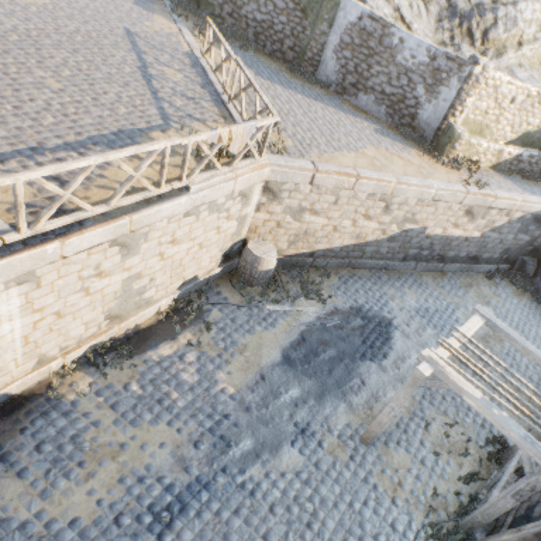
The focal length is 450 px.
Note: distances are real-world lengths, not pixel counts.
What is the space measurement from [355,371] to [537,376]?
276 inches

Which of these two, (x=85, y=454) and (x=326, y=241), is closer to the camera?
(x=85, y=454)

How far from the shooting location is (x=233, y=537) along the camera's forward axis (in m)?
7.68

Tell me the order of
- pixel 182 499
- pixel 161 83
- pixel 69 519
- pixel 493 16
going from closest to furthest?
1. pixel 69 519
2. pixel 182 499
3. pixel 161 83
4. pixel 493 16

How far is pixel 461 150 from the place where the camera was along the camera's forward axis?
17451mm

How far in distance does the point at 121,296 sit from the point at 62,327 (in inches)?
57.1

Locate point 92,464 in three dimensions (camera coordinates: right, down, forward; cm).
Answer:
(-328, 360, 806)

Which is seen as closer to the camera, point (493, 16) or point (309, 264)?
point (309, 264)

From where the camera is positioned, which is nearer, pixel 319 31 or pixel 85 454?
pixel 85 454

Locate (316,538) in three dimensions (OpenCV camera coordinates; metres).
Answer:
(0.88, 5.20, 8.06)

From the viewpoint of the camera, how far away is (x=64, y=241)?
25.0ft

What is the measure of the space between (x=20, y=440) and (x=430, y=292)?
13461 mm

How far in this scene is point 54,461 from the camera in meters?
7.92

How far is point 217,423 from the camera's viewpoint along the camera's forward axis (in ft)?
31.1

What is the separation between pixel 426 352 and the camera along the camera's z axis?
27.9ft

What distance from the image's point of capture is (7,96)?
1073cm

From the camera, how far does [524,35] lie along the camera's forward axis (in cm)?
2356

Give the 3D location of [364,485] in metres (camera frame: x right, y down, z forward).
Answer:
(2.06, 4.74, 9.27)

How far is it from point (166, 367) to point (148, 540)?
12.5 feet

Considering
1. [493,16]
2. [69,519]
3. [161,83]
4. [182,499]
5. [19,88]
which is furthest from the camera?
[493,16]

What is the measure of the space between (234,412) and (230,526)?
2.52 m

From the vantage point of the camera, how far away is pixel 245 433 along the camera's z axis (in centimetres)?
948

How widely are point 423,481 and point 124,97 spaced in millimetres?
12139
